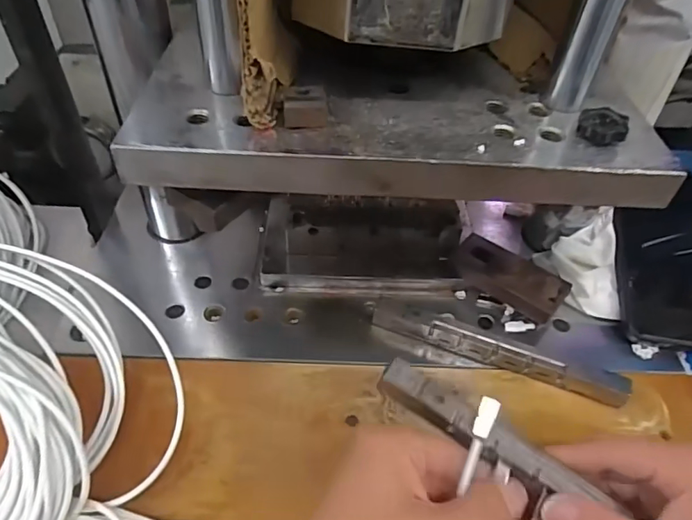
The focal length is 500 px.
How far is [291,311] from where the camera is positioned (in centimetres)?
39.2

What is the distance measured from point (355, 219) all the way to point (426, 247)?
64mm

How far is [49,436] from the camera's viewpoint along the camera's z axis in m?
0.254

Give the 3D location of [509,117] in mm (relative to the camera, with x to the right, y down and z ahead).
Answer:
(90, -78, 276)

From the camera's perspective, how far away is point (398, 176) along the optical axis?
0.251 meters

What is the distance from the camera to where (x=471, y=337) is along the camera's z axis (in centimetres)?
36.2

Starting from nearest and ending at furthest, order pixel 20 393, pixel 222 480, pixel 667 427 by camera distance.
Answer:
pixel 20 393 → pixel 222 480 → pixel 667 427

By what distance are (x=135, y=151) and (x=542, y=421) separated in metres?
0.289

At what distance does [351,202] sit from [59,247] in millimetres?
289

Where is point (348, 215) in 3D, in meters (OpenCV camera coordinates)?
(0.002, -0.035, 0.395)

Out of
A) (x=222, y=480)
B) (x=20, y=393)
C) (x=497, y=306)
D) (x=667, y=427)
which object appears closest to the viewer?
(x=20, y=393)

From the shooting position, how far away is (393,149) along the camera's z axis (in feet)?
0.819

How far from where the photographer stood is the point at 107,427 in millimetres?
298

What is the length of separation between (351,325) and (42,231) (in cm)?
30.9

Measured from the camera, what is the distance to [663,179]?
252mm

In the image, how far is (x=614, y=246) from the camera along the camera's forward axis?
1.344 feet

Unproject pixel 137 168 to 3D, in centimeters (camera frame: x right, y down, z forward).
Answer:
(-10.3, -4.5, 24.8)

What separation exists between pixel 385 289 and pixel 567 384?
15.0cm

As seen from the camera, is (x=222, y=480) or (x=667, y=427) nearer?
(x=222, y=480)

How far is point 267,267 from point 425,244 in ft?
0.425

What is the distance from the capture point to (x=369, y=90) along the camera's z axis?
11.33 inches

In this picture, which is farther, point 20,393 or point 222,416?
point 222,416

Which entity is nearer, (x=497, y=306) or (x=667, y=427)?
(x=667, y=427)
